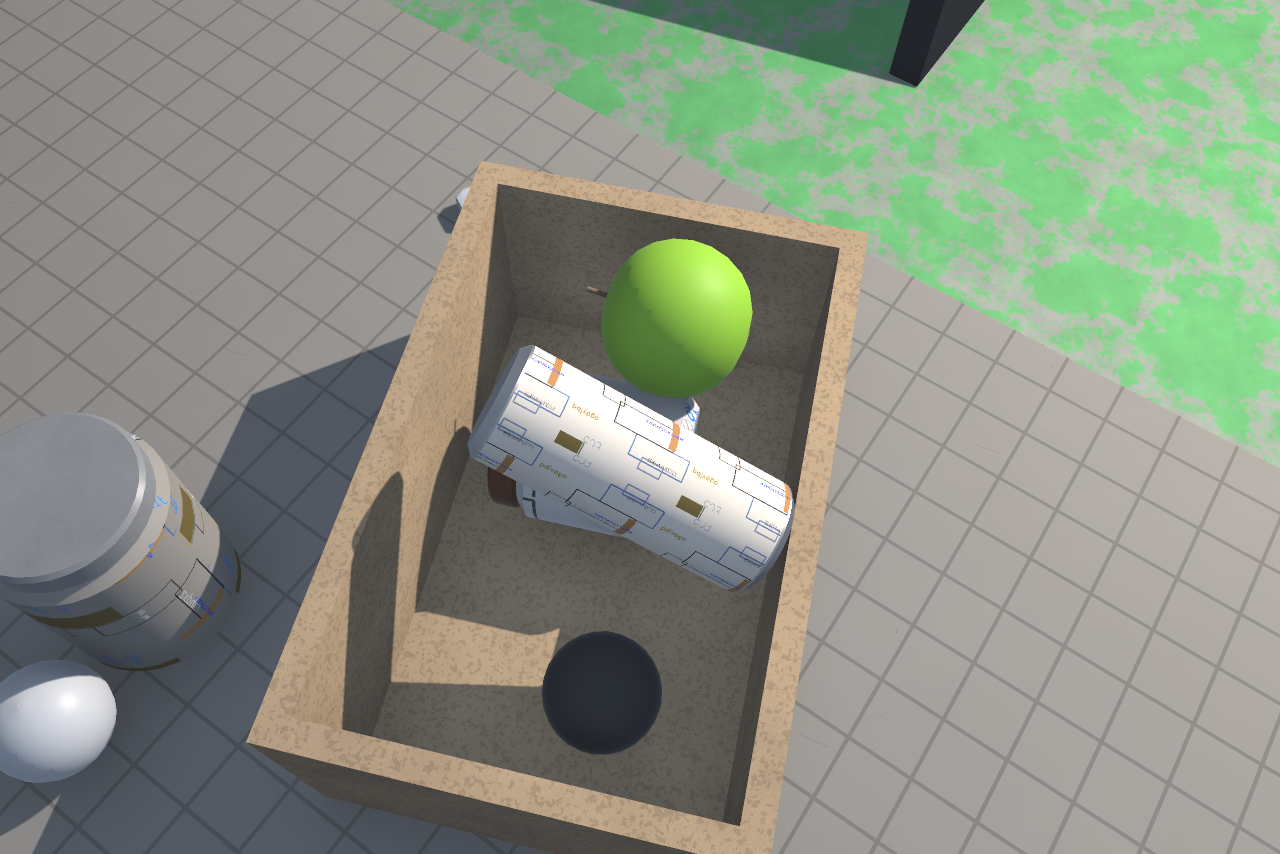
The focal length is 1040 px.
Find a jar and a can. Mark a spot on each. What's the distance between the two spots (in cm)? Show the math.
Jar: pixel (109, 544), depth ~ 42.8 cm
Can: pixel (632, 470), depth ~ 41.6 cm
Offset in the image plane ~ 21.7 cm
Depth offset = 42.8 - 41.6 = 1.2 cm
Straight-line distance = sqrt(offset in the image plane**2 + depth offset**2) = sqrt(21.7**2 + 1.2**2) = 21.7 cm
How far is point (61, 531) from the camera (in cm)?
42.9
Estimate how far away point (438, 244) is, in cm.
65.9
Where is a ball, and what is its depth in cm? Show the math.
Position in the image: (601, 692)
Edges: (602, 631), (602, 754)
Apparent size = 754 - 631 = 123 px
Actual size ~ 5.5 cm
Depth = focal length * actual size / apparent size = 1040 * 5.5 / 123 = 46.5 cm
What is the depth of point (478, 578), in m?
0.55
